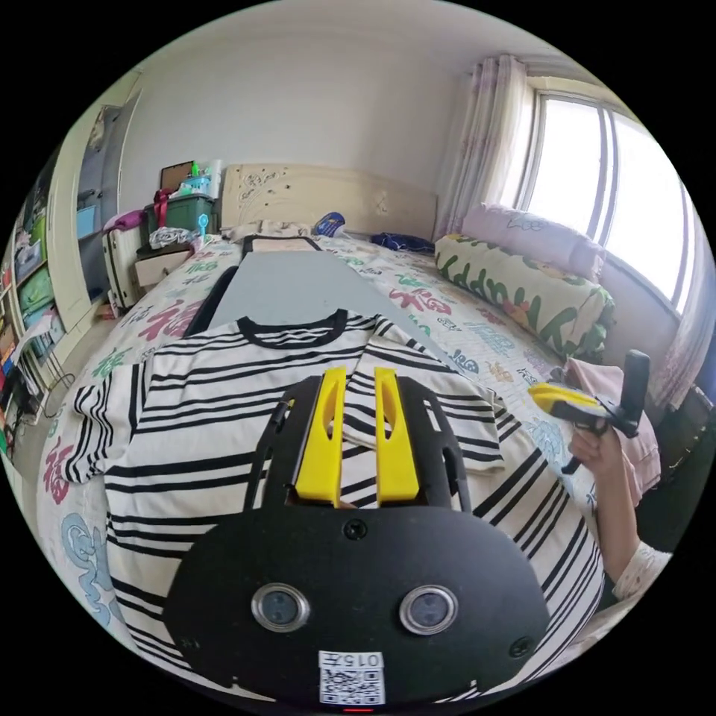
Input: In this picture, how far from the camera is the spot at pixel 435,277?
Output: about 1.202 m
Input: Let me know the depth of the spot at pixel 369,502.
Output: about 0.215 m
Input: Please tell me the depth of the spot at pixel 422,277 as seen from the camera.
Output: about 1.118 m
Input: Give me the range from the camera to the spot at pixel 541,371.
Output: about 0.552 m
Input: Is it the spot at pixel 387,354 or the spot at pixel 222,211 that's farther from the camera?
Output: the spot at pixel 222,211
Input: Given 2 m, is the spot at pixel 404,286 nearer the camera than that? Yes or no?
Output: yes
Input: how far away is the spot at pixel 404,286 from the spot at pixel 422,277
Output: about 0.310 m
